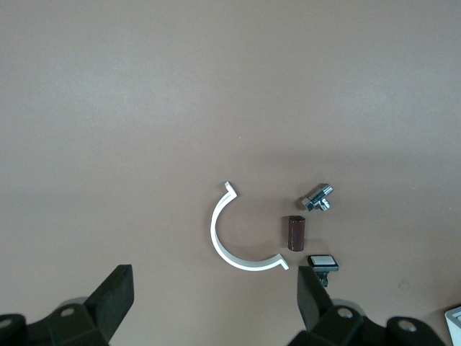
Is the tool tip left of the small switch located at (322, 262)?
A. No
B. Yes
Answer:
B
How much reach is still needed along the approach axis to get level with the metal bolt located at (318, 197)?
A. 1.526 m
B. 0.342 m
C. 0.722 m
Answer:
B
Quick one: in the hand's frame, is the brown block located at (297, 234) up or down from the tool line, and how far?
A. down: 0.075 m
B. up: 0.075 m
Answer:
A
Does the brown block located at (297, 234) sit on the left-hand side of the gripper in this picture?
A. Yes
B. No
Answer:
B
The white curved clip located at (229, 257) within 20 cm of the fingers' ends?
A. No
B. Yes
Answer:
A
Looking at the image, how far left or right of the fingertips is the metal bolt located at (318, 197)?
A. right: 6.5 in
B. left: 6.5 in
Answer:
A
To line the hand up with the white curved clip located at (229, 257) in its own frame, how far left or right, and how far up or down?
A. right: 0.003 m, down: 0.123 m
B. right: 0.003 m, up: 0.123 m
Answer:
A
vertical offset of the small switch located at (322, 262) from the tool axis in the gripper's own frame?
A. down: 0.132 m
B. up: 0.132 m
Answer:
A
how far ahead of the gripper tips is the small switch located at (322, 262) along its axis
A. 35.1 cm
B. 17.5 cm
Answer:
A
